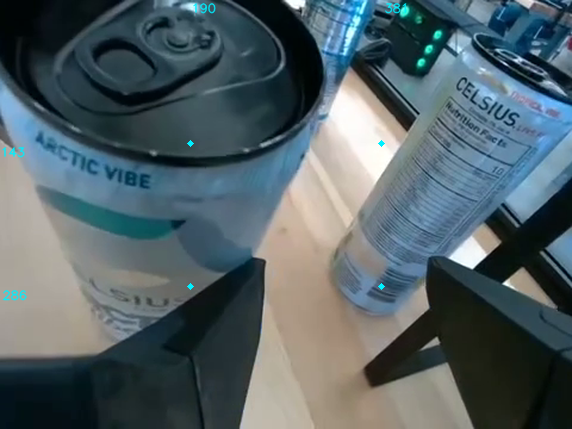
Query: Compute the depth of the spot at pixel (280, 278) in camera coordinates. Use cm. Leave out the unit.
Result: 24.2
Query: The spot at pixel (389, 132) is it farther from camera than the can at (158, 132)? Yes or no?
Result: yes
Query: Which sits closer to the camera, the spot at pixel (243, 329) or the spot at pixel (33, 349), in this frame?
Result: spot at pixel (243, 329)
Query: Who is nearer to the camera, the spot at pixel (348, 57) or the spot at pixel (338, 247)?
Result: spot at pixel (338, 247)
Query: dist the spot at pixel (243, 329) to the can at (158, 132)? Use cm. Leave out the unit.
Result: 4.6
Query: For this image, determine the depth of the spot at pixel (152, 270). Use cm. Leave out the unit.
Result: 8.8
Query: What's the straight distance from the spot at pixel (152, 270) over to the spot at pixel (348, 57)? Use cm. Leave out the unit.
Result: 29.9
